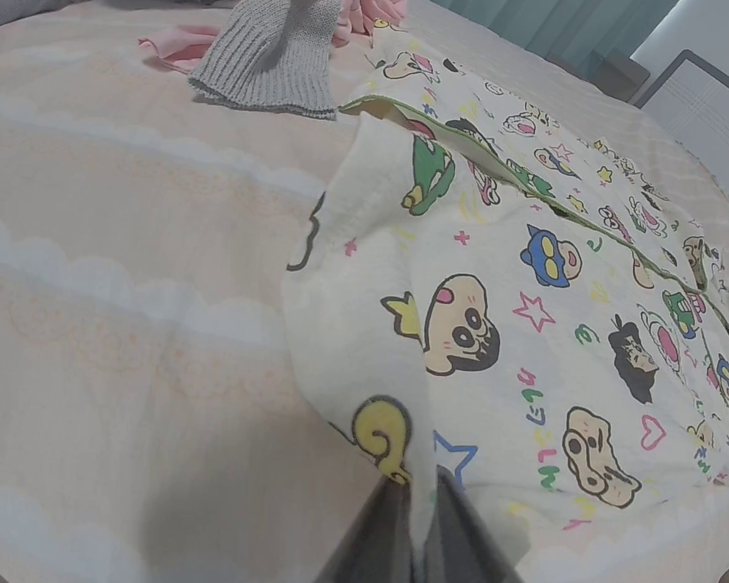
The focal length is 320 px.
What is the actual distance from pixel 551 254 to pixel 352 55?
0.25 meters

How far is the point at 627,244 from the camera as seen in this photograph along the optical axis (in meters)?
0.22

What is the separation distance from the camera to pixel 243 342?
0.332 feet

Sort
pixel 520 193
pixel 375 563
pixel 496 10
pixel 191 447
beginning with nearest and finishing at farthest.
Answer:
pixel 375 563 → pixel 191 447 → pixel 520 193 → pixel 496 10

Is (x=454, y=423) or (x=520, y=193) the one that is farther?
(x=520, y=193)

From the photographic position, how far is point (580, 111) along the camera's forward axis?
1.923ft

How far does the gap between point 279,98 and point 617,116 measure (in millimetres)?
949

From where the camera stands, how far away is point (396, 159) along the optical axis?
0.362ft

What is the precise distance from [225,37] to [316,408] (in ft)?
0.70

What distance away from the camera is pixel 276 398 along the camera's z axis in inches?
3.70

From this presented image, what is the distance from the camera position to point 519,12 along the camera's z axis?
1.03 metres

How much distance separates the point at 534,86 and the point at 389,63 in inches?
18.54

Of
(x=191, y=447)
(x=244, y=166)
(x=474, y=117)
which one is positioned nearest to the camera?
(x=191, y=447)

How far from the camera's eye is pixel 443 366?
113 mm

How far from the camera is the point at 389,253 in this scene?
0.374 ft

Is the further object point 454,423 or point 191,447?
point 454,423

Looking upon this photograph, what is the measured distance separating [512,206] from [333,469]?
0.594ft

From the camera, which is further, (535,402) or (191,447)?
(535,402)

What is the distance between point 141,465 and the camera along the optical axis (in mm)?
73

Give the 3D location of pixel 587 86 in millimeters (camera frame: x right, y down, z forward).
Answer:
(750, -734, 845)

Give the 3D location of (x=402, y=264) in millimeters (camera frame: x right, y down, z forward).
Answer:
(14, -10, 117)

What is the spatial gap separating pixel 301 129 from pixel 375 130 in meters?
0.09

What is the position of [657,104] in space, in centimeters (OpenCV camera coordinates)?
(120.6, -82.6, 90.5)
